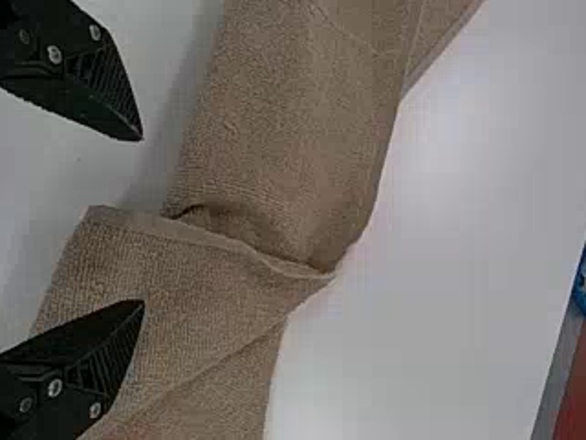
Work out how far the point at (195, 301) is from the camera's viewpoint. 22 centimetres.
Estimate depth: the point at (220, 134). 23 centimetres.
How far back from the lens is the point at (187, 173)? 23 centimetres.
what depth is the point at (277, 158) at 25 centimetres.
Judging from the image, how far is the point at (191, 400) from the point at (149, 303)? 7 centimetres.
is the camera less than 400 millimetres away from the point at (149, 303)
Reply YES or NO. YES.
